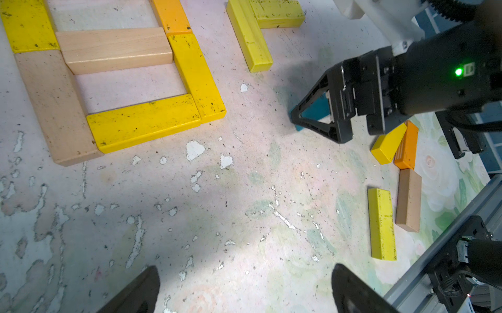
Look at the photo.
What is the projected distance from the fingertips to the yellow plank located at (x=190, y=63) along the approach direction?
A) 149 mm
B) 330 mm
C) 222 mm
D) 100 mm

A

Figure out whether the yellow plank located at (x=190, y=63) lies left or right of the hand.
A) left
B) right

A

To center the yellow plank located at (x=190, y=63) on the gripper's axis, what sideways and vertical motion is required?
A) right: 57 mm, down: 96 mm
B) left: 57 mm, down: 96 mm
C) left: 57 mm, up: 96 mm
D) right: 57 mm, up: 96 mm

C

